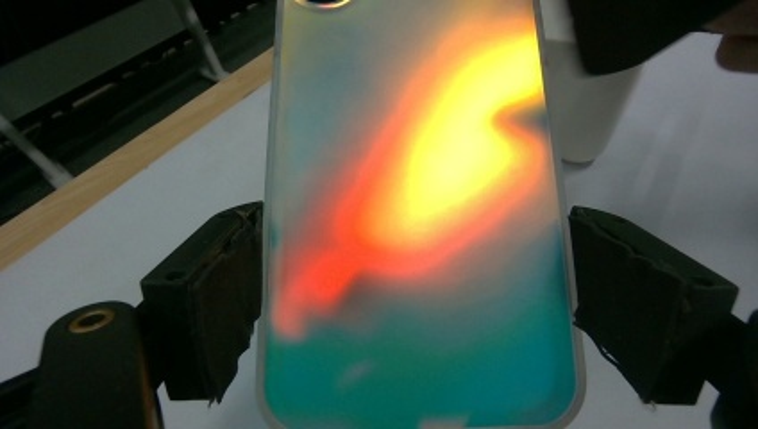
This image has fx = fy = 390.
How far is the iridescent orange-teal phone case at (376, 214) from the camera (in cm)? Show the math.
Real size ≈ 6.3 cm
Opposite edges: (265, 214), (562, 214)
Size in pixels = 562 - 265 = 297 px
Depth = focal length × real size / size in pixels = 390 × 6.3 / 297 = 8.3 cm
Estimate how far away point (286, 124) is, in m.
0.09
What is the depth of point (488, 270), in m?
0.08
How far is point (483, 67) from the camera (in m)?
0.09
